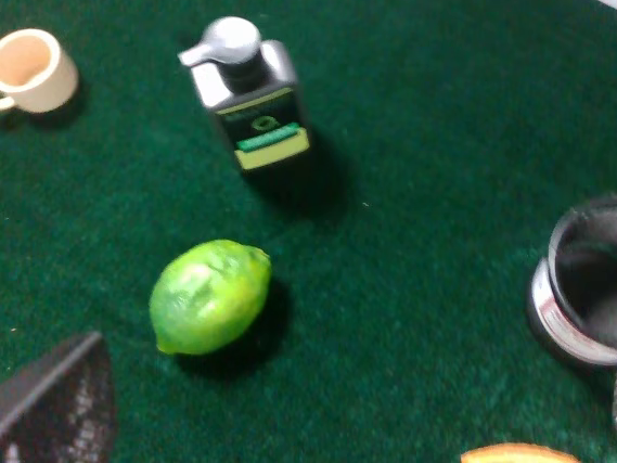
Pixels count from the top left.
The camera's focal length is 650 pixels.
The left-right offset of the bottle at column 244, row 75 with respect to the end effector is 64 millimetres left.
In the pointing direction, the distance still to close between the jaws and the bottle at column 244, row 75 is 296 millimetres.
